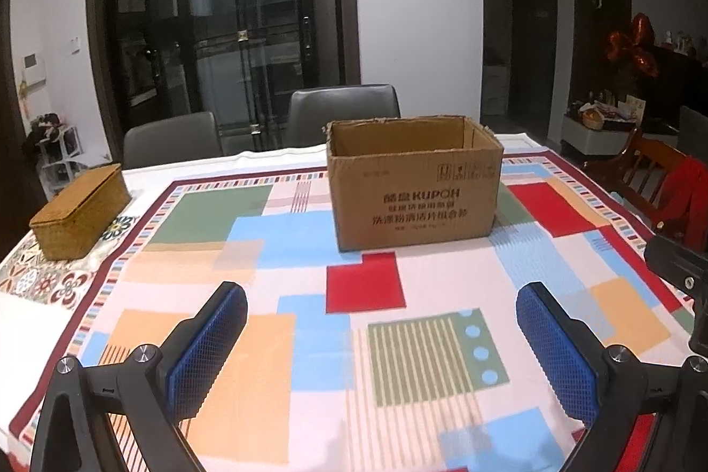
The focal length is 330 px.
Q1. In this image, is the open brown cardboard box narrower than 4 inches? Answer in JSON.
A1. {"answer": false}

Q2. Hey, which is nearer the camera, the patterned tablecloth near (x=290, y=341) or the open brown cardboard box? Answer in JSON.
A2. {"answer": "patterned tablecloth"}

